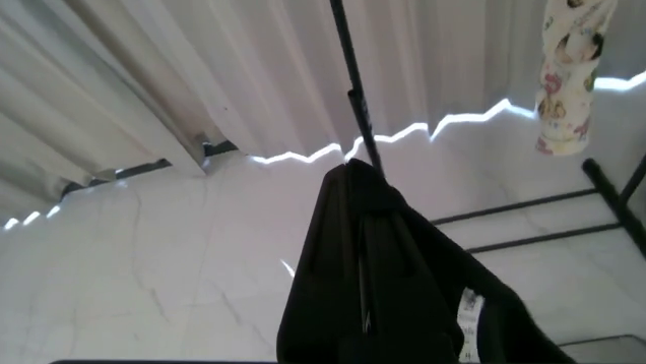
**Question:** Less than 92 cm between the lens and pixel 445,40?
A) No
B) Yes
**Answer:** A

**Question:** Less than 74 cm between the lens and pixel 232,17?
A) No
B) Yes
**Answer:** A

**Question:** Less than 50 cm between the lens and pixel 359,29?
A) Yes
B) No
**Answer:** B

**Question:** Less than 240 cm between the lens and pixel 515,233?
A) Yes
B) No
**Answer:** A

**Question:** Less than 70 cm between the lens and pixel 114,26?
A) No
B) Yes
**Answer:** A

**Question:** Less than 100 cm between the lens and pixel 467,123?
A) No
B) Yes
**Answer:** A

